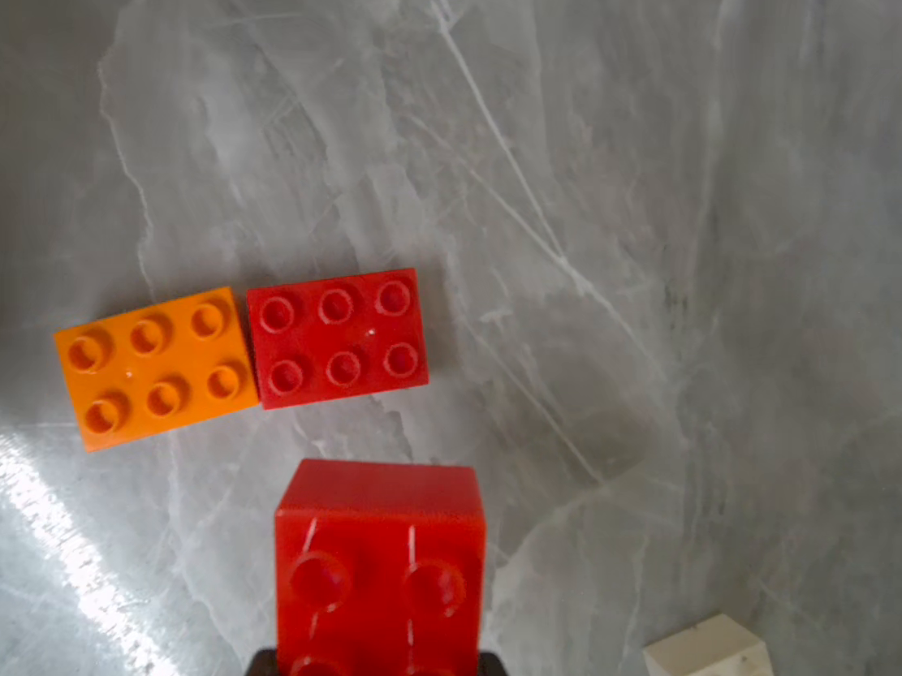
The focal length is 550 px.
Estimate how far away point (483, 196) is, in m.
0.177
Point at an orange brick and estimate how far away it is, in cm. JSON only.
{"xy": [155, 365], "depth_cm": 14.9}
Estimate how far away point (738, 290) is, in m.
0.188
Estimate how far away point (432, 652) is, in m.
0.083
